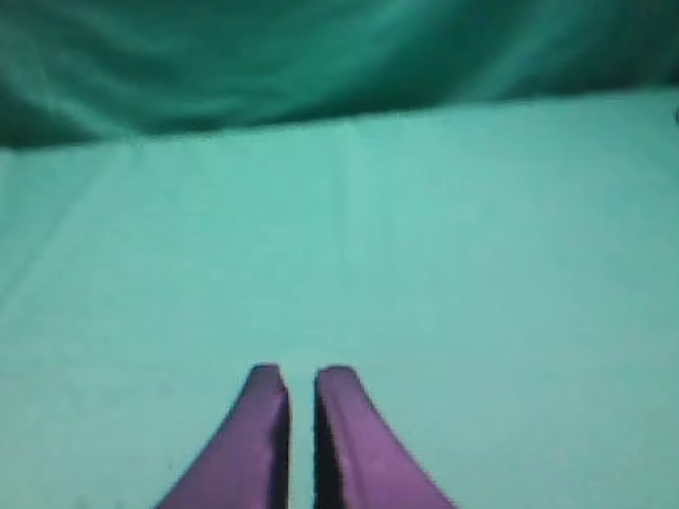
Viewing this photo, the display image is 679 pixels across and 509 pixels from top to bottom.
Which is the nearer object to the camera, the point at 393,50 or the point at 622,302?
the point at 622,302

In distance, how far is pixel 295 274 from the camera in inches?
19.91

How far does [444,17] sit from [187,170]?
27.1cm

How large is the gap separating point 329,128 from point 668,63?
12.05 inches

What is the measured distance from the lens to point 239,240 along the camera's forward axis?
554mm

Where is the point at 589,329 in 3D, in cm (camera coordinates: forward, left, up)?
(42.2, -13.3, -3.9)

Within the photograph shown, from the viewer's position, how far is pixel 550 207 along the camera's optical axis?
53.2 centimetres

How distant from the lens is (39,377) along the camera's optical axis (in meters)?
0.45

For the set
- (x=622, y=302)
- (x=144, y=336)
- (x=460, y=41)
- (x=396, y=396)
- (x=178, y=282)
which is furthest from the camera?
(x=460, y=41)

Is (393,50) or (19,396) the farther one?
(393,50)

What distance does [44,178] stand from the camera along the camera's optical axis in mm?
707

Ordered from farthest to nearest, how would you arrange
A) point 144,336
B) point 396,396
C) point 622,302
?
1. point 144,336
2. point 622,302
3. point 396,396

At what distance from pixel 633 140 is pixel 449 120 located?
156mm

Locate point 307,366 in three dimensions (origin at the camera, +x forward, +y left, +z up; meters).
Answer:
(0.426, 0.018, -0.061)

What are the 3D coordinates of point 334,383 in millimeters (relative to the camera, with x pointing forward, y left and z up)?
(108, 1, -18)

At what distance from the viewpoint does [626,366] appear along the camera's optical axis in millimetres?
395

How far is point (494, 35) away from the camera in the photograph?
69.9 cm

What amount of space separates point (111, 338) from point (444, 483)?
22.9cm

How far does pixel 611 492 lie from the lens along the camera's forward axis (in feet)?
1.10

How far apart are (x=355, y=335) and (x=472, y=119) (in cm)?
30.8

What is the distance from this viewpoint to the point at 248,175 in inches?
25.45

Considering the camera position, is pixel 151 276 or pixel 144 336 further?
pixel 151 276

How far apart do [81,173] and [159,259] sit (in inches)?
8.22
